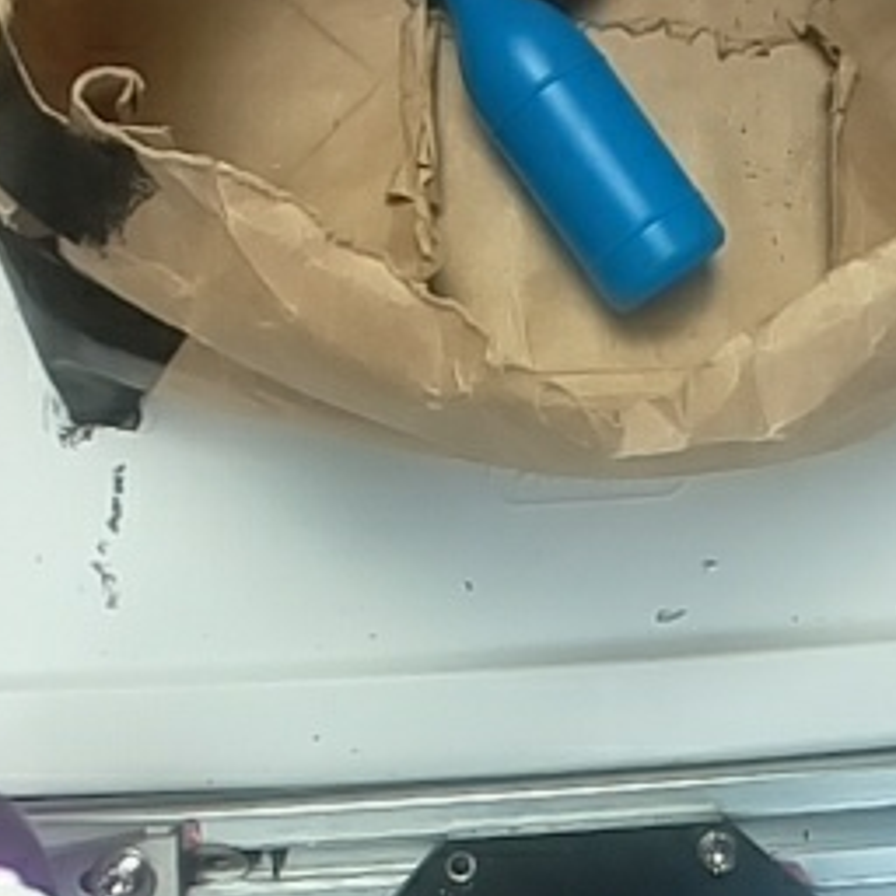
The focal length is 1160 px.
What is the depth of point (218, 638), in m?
0.31
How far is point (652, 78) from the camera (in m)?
0.31
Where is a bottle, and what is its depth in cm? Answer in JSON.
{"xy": [561, 120], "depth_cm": 28.8}
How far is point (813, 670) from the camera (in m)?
0.31
